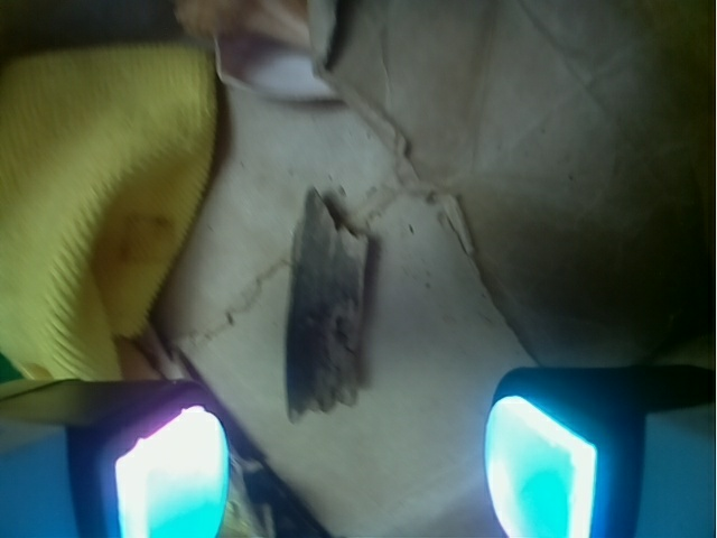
**From the camera, how far is pixel (105,270)?
(A) 11.1 cm
(B) 7.7 cm**
(A)

**Please tell me the depth of pixel (173,145) as seen from the camera.
(A) 16.6 cm
(B) 10.6 cm**
(B)

**What is the distance between the camera and pixel (476,99)?
(A) 10.3 cm
(B) 6.4 cm**
(A)

**Length of the straight line joining pixel (658,121) and pixel (476,99)?
(A) 5.2 cm
(B) 7.8 cm**
(A)

**Determine the distance from pixel (562,352) to pixel (575,204).
(A) 14.8 cm
(B) 8.2 cm
(C) 4.6 cm**
(C)

**What distance separates pixel (575,204) from the camera?
(A) 2.7 cm
(B) 10.5 cm
(C) 5.4 cm
(D) 20.4 cm**
(B)

